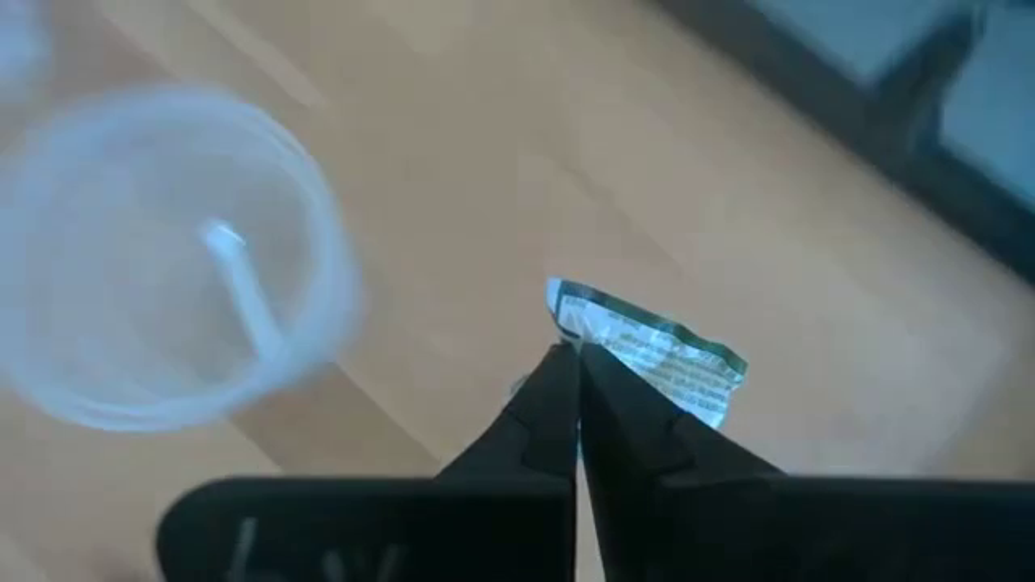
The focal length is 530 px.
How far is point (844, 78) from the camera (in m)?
0.26
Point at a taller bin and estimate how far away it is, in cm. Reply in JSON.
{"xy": [162, 265], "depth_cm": 24.9}
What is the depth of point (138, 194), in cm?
25.5
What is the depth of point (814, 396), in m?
0.24
